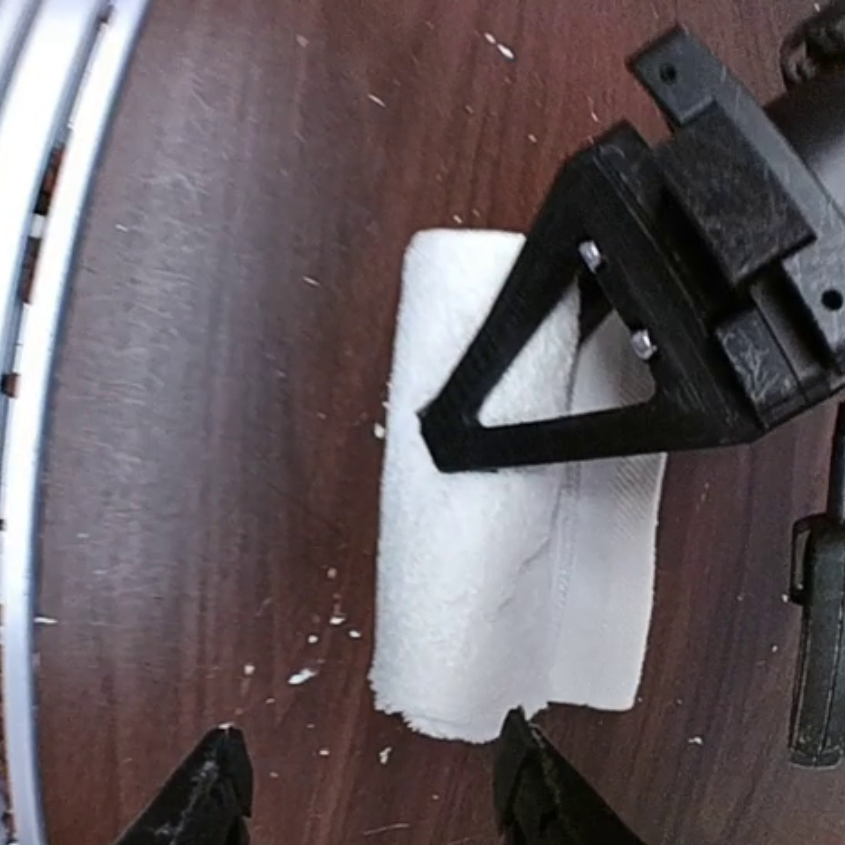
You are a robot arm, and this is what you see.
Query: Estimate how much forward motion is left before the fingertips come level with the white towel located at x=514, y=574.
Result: 5.9 centimetres in the pointing direction.
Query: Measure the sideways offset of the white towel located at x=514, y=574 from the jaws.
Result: Something like 3.5 centimetres right.
